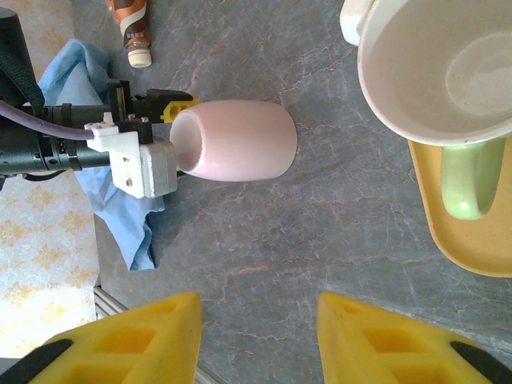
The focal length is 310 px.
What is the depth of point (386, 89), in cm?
15.4
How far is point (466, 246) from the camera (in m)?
0.215
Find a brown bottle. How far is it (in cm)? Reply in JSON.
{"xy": [129, 22], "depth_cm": 44.8}
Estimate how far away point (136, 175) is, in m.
0.228
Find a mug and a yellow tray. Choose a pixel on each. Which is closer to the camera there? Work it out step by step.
Mug: pixel (228, 140), depth ≈ 26.4 cm
Yellow tray: pixel (478, 246), depth ≈ 21.1 cm
Compare the depths: 21.1 < 26.4
Closer: yellow tray
